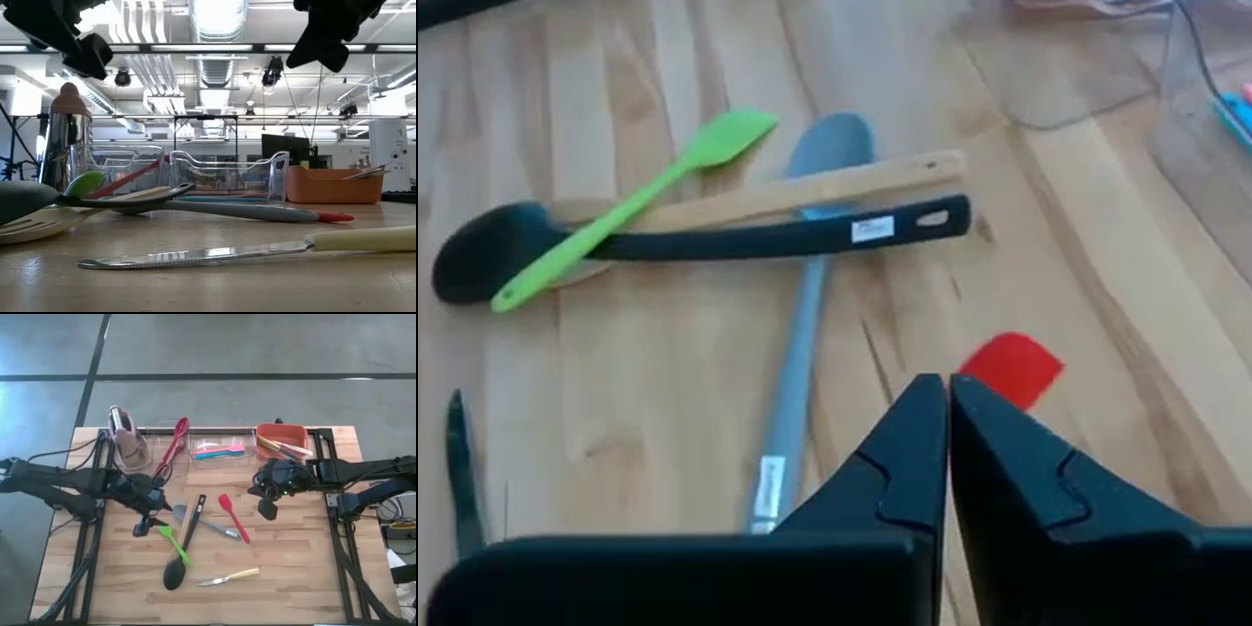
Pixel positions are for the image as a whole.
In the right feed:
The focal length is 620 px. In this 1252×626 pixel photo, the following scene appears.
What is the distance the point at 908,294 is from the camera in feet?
1.15

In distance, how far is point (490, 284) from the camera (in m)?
0.39

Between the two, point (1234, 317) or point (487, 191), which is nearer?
point (1234, 317)

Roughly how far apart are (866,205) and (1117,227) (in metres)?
0.14

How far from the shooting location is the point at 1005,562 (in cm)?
7.3

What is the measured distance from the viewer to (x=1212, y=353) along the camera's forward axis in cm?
29.6

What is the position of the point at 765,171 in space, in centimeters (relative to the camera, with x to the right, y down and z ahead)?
(-4.4, -9.2, 41.1)

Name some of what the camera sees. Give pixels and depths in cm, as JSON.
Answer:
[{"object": "grey-blue spatula", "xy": [799, 374], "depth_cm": 32.9}, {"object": "ladle", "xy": [701, 241], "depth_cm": 37.0}, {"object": "green spatula", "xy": [610, 223], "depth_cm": 38.1}]

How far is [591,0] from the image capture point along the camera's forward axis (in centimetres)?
53.1

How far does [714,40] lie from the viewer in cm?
47.9

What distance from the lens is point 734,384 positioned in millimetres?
349

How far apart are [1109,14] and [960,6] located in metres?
0.10

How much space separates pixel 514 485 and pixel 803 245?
0.20 m

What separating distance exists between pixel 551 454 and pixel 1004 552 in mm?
335

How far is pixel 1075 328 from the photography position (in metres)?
0.32

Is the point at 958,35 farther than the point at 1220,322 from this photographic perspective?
Yes

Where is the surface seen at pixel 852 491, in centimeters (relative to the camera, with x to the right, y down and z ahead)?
(0.2, 1.9, 6.6)

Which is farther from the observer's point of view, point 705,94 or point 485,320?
point 705,94
